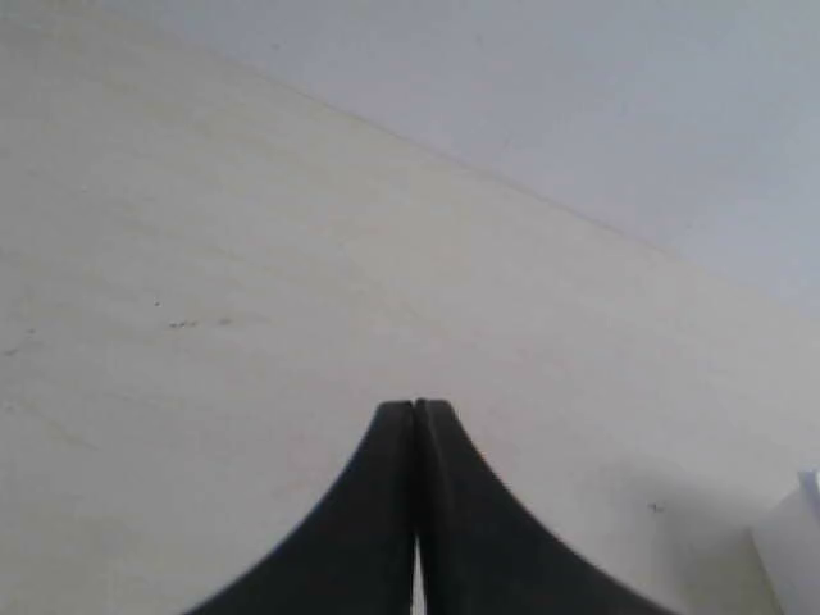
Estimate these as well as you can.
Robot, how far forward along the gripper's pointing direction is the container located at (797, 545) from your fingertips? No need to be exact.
Around 22 cm forward.
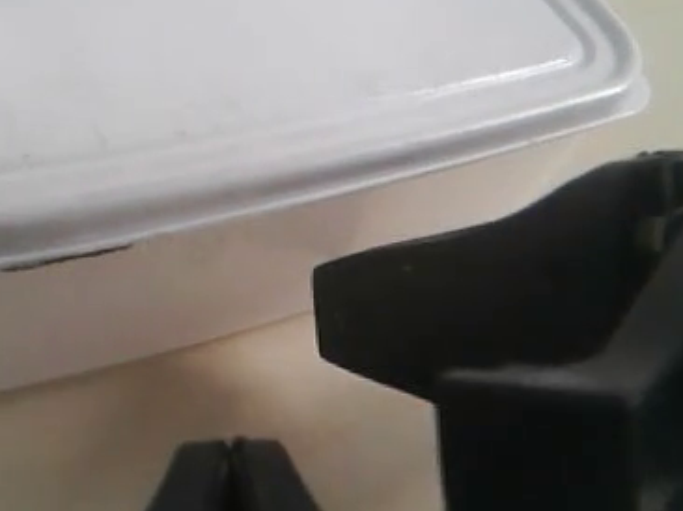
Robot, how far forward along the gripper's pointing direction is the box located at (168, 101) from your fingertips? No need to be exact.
Around 7 cm forward.
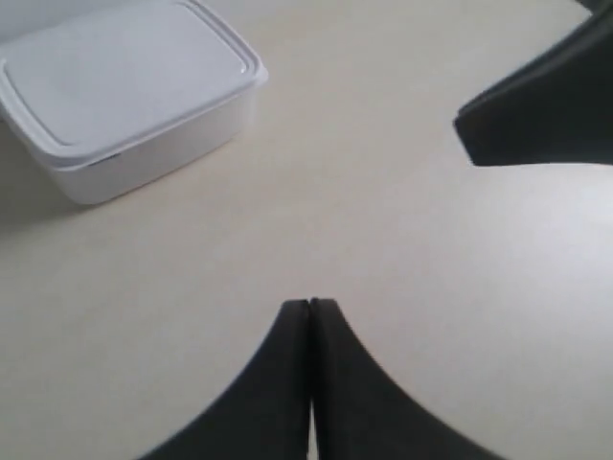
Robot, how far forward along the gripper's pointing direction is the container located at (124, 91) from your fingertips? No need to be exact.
Around 25 cm forward.
